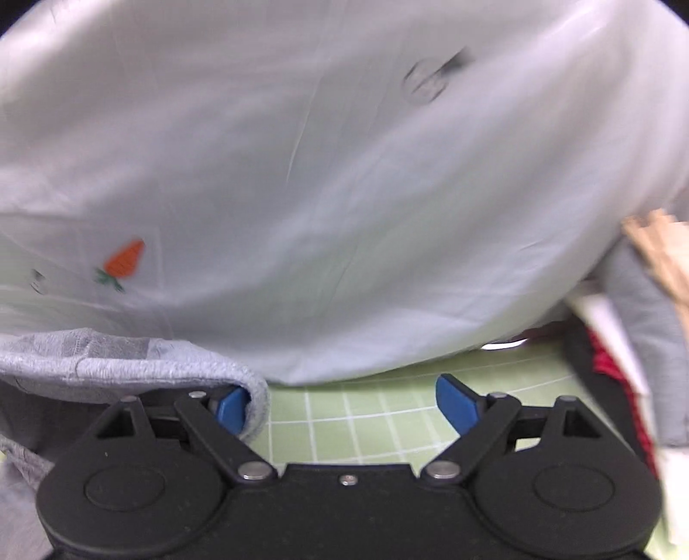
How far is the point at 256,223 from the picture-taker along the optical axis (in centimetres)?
23.1

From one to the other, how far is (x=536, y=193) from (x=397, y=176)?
0.132m

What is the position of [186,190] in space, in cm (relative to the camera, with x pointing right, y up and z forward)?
(-12.1, 7.9, 20.2)

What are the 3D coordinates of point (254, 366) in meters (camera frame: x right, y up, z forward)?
(-0.098, -0.069, 0.305)

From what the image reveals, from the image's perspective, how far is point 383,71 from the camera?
6.98 inches

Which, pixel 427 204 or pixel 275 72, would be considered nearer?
pixel 275 72

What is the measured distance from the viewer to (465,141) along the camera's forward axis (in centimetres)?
20.9

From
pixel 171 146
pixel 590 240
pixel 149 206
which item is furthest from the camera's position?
pixel 590 240

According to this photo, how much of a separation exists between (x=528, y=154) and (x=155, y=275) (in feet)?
1.101

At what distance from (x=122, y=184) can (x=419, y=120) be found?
0.225m

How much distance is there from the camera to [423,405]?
0.998 feet

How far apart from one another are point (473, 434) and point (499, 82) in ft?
0.799

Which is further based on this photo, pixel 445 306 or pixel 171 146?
pixel 445 306

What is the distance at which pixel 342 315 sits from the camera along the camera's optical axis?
30.1cm

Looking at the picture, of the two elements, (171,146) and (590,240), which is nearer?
(171,146)

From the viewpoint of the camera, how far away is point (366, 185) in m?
0.225

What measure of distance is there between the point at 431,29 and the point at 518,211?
170mm

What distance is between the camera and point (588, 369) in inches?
12.76

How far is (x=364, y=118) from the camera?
0.196 meters

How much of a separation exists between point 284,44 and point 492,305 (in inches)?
11.20

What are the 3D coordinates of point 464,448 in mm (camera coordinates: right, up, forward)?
(25, -34, 63)

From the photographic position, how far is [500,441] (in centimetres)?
6.8

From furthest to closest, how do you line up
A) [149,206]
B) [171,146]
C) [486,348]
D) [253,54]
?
1. [486,348]
2. [149,206]
3. [171,146]
4. [253,54]
